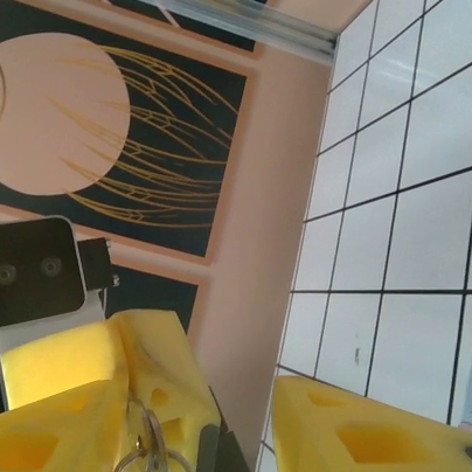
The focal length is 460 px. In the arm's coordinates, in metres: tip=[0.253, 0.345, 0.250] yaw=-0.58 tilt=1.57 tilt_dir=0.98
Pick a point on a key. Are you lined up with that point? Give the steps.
Key: pixel (153, 451)
Spot straight below the gripper: right of the image
Error right in the image ≈ -0.023 m
Error up in the image ≈ 0.005 m
Image right, in the arm's axes = (cos(yaw), sin(yaw)) = (cos(-0.58), sin(-0.58)) = (0.836, -0.548)
Image up, in the arm's axes = (-sin(yaw), cos(yaw)) = (0.548, 0.836)
Move = error right × image right + error up × image up = -0.023 × (0.836, -0.548) + 0.005 × (0.548, 0.836) = (-0.016, 0.017) m
New position = tip + move = (0.253, 0.345) + (-0.016, 0.017) = (0.237, 0.362) m
Length of the move = √((-0.016)² + 0.017²) = 0.023 m
Lined up (within 0.02 m)? 0.023 ≥ 0.02, so no
